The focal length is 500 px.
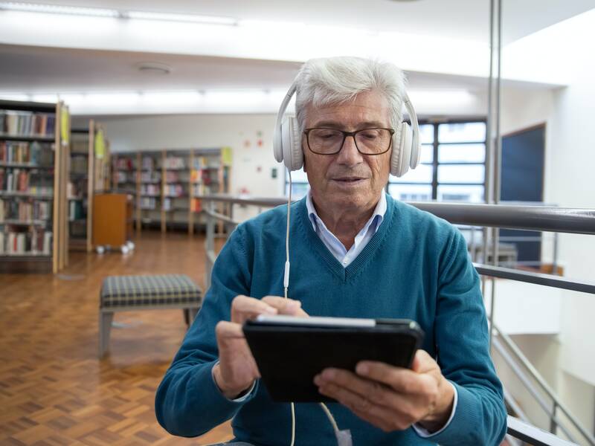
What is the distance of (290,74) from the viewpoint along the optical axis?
8289 mm

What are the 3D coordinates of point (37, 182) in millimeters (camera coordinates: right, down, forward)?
(-3256, -508, 6273)

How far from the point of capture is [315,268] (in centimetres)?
97

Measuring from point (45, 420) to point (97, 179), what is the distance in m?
6.83

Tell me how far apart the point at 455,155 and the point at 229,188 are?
5.38m

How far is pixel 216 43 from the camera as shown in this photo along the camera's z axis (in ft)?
20.9

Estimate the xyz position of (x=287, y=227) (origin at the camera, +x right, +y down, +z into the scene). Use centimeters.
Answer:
(-2, 1, 101)

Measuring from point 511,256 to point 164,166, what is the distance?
356 inches

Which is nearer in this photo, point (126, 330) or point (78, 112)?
point (126, 330)

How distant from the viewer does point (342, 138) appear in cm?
101

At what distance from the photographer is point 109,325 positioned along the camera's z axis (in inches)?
122

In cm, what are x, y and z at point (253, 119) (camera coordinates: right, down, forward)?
(-106, -253, 1221)

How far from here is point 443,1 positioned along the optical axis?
16.9 feet

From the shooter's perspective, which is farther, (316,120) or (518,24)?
(518,24)

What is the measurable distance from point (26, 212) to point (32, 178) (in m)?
0.44

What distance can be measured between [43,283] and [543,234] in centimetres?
630

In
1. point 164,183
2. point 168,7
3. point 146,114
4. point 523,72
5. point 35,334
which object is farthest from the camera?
point 164,183

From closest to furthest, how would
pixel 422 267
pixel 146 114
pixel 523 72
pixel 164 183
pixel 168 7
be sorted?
pixel 422 267, pixel 168 7, pixel 523 72, pixel 146 114, pixel 164 183

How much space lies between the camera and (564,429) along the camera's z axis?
3.91 metres

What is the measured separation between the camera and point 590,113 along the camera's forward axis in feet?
18.1

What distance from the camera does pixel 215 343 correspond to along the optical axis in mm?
938

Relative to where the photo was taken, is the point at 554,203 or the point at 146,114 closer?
the point at 554,203

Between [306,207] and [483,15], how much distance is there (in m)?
5.45
